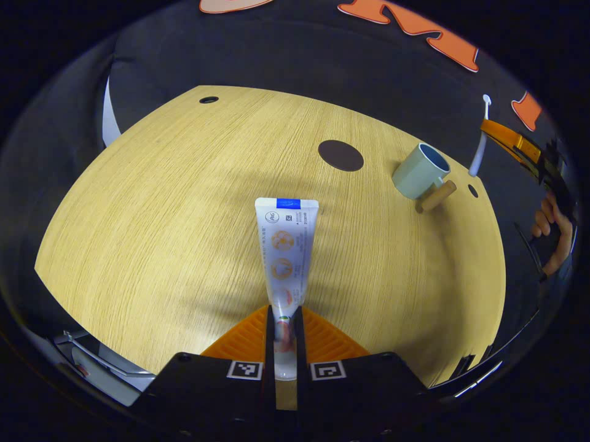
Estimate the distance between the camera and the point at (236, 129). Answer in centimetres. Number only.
33.8
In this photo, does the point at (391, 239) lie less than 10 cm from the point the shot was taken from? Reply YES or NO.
NO
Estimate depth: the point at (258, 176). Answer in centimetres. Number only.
28.5
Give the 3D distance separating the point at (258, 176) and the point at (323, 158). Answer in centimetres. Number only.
12.7
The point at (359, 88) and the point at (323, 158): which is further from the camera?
point at (359, 88)
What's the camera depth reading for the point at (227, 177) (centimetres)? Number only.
27.5
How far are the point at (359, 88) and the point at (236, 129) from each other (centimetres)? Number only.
37.8
